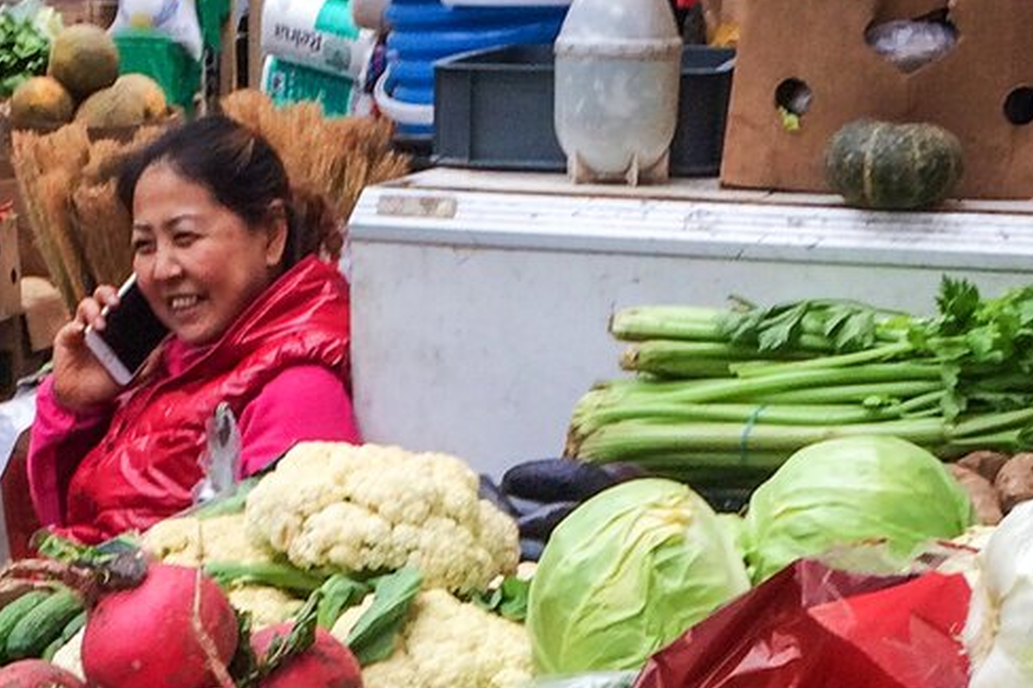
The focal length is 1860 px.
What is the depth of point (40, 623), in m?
2.342
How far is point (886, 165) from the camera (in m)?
3.289
